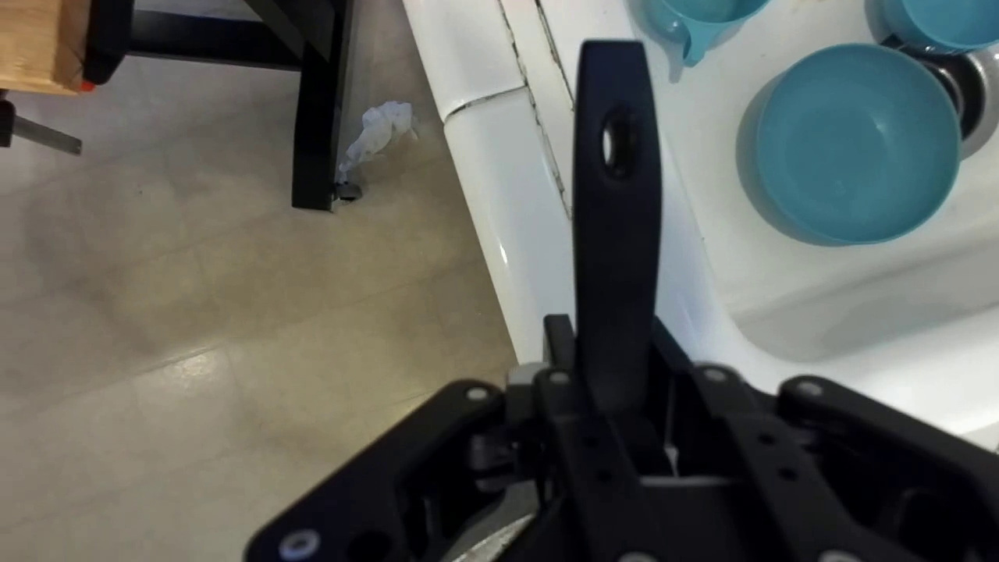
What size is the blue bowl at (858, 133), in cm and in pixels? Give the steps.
Real size ≈ 14.5 cm
Opposite edges: (858, 44), (858, 243)
Apparent size = 243 - 44 = 199 px
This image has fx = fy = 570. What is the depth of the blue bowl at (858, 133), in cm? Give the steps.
Depth = focal length · real size / apparent size = 570 · 14.5 / 199 = 41.5 cm
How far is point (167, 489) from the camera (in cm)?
125.4
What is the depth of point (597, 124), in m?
0.129
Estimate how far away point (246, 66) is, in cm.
123.5
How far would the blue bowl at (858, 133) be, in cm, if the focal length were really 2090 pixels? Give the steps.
Depth = focal length · real size / apparent size = 2090 · 14.5 / 199 = 152.3 cm
